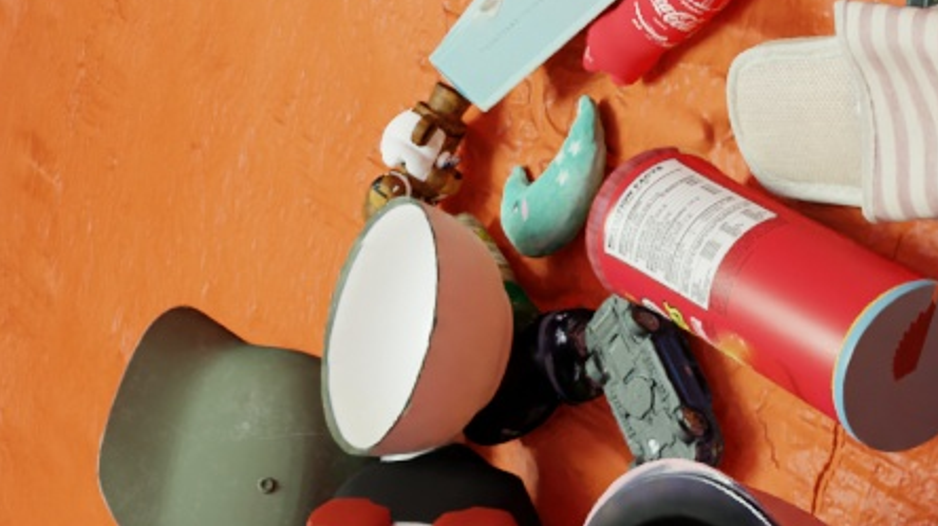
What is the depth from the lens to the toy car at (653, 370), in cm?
104.3
